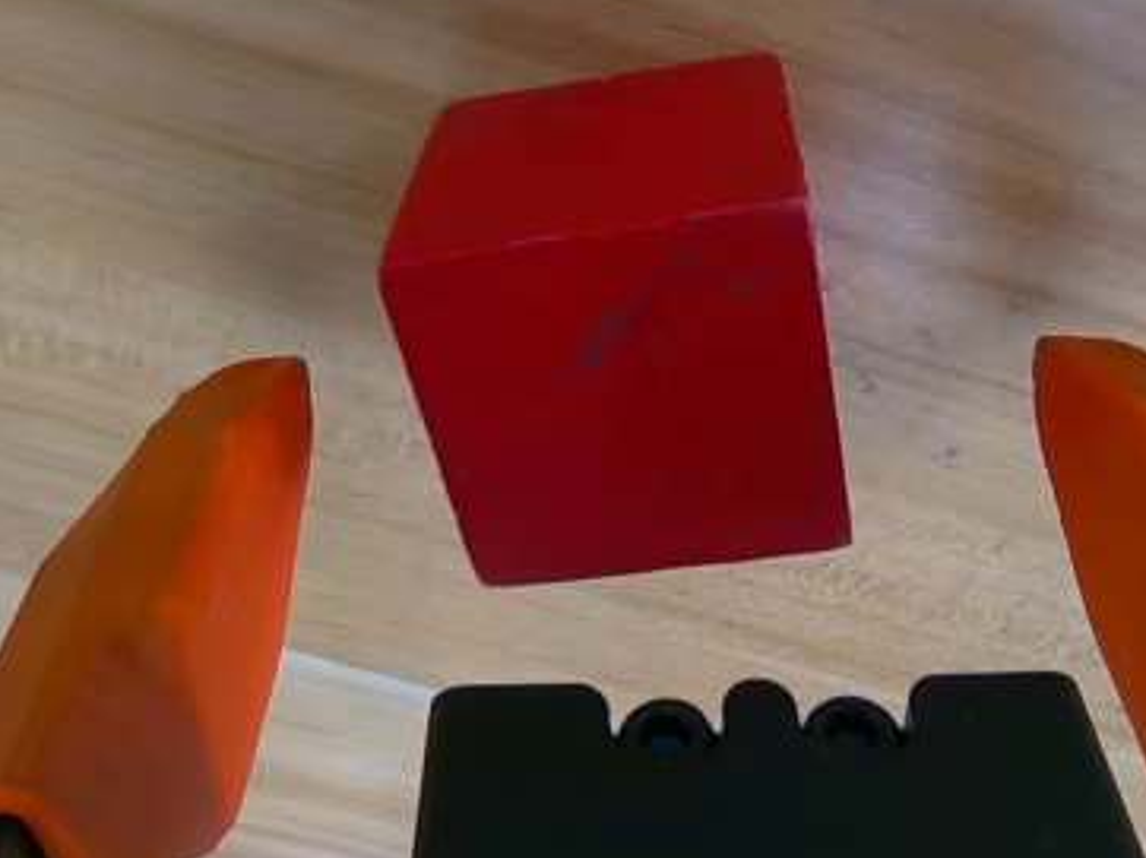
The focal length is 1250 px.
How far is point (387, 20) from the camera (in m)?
0.143
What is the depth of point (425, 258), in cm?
10.9
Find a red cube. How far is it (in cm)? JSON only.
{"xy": [596, 254], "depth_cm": 10.8}
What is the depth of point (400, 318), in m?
0.112
